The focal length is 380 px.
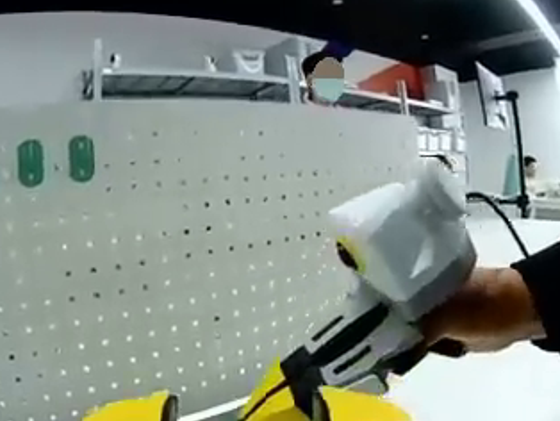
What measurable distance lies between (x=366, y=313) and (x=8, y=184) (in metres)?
0.326

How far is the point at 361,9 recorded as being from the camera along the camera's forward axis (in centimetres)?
337.3

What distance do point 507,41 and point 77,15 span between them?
5194mm

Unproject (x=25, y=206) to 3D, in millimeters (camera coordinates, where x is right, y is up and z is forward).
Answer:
(-237, 5, 296)

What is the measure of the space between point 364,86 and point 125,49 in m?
2.744

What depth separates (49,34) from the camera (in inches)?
90.14

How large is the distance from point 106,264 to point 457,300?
1.019ft

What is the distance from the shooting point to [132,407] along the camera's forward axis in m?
0.088

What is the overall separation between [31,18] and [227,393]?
3090 mm

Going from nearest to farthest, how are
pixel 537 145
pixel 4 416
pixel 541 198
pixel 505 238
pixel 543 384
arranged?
pixel 4 416 → pixel 543 384 → pixel 505 238 → pixel 541 198 → pixel 537 145

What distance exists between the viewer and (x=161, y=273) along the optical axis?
37.6 centimetres

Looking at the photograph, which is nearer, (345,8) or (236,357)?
(236,357)

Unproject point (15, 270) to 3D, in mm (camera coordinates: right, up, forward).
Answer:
(-249, -57, 290)

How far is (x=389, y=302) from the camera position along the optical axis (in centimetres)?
22.4

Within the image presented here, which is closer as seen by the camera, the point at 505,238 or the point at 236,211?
the point at 236,211

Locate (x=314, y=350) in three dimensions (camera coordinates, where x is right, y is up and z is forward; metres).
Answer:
(0.024, -0.093, 0.239)

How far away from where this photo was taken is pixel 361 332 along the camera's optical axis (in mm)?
233

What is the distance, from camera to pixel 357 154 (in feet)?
1.741

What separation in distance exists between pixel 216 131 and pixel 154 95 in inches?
102.51

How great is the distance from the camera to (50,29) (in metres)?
2.296

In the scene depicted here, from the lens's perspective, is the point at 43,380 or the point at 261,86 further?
the point at 261,86

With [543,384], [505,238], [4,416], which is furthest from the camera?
[505,238]

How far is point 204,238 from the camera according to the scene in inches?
15.82
